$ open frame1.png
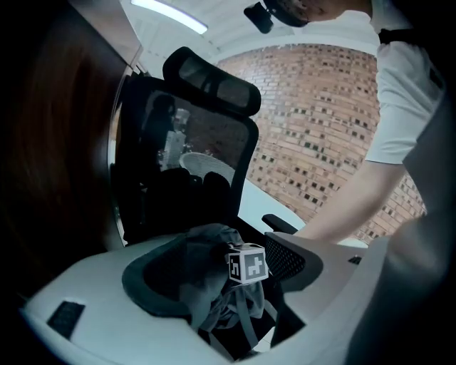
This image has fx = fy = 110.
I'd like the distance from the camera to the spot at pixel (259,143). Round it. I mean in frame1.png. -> 1.12 metres
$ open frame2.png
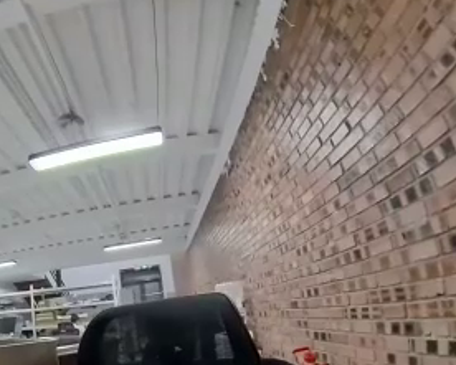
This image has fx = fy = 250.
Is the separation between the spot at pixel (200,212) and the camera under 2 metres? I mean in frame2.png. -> No
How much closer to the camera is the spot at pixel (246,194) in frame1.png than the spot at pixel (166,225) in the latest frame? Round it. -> 4.09 metres
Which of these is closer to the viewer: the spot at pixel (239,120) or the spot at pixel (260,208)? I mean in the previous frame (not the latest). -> The spot at pixel (239,120)
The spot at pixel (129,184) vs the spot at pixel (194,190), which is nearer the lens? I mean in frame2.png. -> The spot at pixel (129,184)
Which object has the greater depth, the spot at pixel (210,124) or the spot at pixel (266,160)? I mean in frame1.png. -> The spot at pixel (266,160)
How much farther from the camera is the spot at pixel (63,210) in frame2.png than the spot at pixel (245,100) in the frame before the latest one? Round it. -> 3.16 metres
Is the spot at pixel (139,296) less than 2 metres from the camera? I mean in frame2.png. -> No
